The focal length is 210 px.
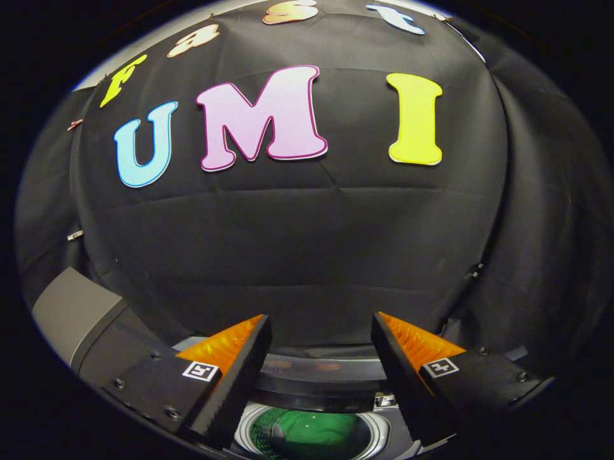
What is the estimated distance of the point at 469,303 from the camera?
0.51 meters

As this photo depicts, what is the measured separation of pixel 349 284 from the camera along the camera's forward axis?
0.59 metres

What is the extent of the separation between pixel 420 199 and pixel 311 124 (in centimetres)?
35.1

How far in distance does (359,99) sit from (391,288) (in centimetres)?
62.5

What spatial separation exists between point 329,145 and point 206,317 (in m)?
0.82

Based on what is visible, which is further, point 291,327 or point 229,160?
point 291,327

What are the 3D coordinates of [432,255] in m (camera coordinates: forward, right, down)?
(0.541, 0.383, 0.090)

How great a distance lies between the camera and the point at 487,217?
46.3cm

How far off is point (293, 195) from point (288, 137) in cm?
16.6

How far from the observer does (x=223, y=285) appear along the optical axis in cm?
62.1

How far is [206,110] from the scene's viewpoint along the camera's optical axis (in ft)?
1.36

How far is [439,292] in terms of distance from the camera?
591 millimetres

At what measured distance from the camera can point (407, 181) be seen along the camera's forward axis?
463 millimetres

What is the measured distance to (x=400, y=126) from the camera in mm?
409

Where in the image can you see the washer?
(316, 377)

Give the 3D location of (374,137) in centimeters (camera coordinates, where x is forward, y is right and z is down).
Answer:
(42.4, 15.6, -25.3)
